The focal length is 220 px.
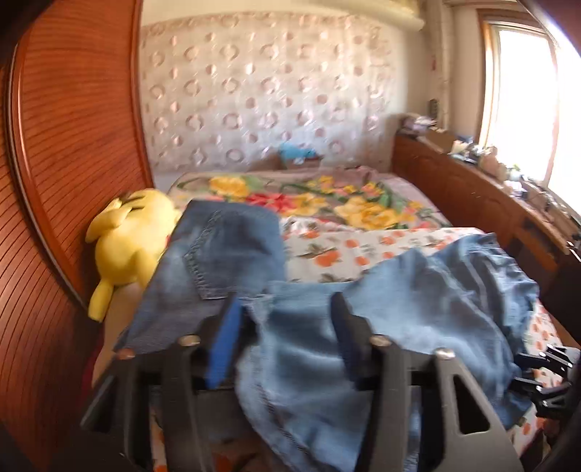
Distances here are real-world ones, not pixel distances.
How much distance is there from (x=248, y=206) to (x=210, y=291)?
13.9 centimetres

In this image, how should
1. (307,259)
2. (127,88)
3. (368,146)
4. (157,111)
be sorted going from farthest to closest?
(368,146) > (157,111) > (127,88) > (307,259)

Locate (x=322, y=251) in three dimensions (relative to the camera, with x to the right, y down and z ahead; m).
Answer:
(0.057, 0.011, 0.334)

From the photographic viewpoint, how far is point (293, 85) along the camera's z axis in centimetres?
150.6

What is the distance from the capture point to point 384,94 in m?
1.584

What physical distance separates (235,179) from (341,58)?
1456mm

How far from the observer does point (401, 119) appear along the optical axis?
1.738 m

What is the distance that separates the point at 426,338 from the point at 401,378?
0.535 feet

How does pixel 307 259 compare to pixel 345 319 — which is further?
pixel 307 259

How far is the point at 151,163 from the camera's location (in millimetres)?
1661

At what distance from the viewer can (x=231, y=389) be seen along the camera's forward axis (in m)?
0.139

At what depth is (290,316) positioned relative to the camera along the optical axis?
16.7 centimetres

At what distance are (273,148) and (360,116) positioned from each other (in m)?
0.849

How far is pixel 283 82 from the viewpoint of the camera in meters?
1.480

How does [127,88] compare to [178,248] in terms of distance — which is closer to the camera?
[178,248]

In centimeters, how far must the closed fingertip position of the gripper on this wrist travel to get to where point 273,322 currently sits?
4.2

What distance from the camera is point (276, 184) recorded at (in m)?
1.139

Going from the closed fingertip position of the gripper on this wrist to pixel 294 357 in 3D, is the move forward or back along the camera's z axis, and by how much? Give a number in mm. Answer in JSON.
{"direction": "forward", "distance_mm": 23}

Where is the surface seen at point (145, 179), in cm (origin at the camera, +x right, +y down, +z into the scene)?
(-66.2, -31.0, 88.8)

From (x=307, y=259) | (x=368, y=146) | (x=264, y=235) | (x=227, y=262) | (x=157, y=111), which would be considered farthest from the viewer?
(x=368, y=146)

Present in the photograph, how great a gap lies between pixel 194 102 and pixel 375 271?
1.887 m

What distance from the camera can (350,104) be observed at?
5.361 ft

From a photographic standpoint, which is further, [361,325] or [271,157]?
[271,157]

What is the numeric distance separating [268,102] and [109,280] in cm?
170.9

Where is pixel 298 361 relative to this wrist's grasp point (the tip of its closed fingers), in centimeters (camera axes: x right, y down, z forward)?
(1.1, 5.3, 2.2)

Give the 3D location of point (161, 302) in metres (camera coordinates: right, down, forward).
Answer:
(-0.121, 0.056, 0.190)

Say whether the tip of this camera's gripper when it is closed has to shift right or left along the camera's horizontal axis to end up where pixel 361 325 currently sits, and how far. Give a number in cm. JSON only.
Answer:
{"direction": "right", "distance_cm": 3.2}
